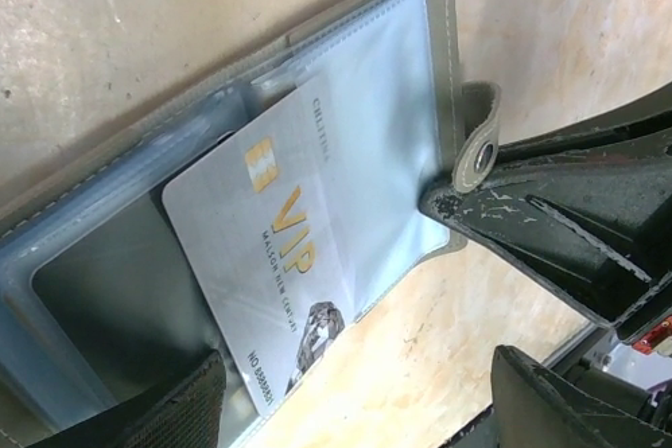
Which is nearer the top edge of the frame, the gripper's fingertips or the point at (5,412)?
The gripper's fingertips are nearer the top of the frame than the point at (5,412).
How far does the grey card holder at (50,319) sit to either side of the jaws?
Probably 58 millimetres left.
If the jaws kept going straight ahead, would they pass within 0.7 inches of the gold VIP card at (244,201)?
No
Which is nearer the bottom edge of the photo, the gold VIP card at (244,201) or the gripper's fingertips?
The gripper's fingertips are closer to the bottom edge than the gold VIP card at (244,201).
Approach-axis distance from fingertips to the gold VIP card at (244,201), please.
Something like 21 millimetres.
